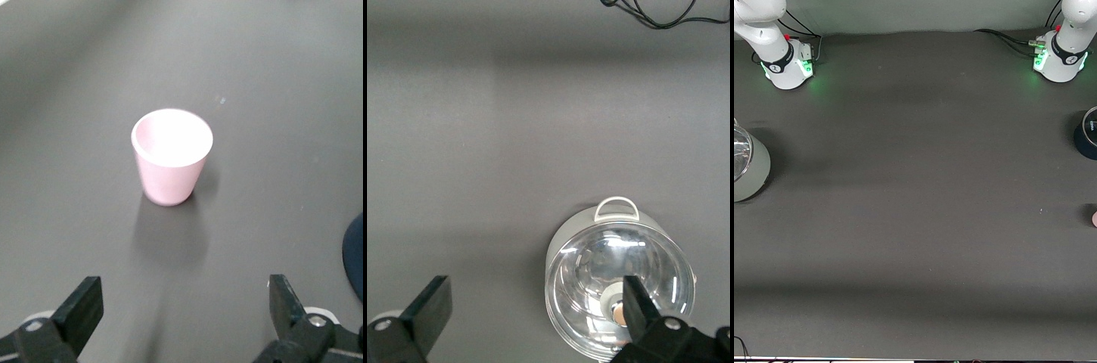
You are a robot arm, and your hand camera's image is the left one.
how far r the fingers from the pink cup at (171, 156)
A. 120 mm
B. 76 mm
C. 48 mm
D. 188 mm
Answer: D. 188 mm
